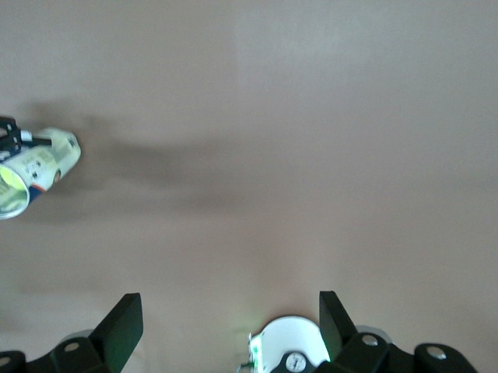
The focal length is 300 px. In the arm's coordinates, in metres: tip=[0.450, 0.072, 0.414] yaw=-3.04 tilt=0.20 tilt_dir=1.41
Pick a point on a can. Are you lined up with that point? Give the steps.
Can: at (34, 175)
Spot straight below the gripper: (254, 150)
Offset right in the picture ≈ -0.316 m
Offset up in the picture ≈ -0.005 m
Picture right, in the arm's axes = (cos(yaw), sin(yaw)) = (cos(-3.04), sin(-3.04)) = (-0.995, -0.101)
Picture up, in the arm's axes = (-sin(yaw), cos(yaw)) = (0.101, -0.995)
Move = offset right · picture right + offset up · picture up = -0.316 · (-0.995, -0.101) + (-0.005) · (0.101, -0.995) = (0.314, 0.037) m
Target = tip + move = (0.450, 0.072) + (0.314, 0.037) = (0.764, 0.109) m
Distance to move = √(0.314² + 0.037²) = 0.316 m
Lined up (within 0.02 m)? 0.316 ≥ 0.02, so no
